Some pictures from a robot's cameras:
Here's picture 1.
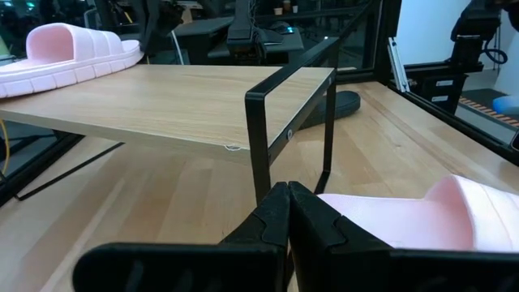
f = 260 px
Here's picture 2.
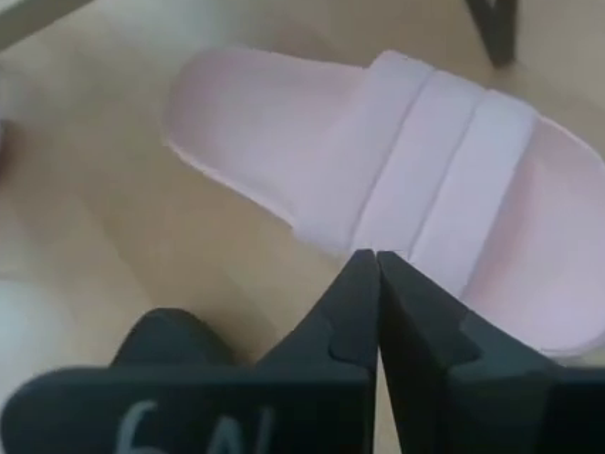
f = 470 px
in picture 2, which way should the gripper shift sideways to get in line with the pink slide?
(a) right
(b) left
(a)
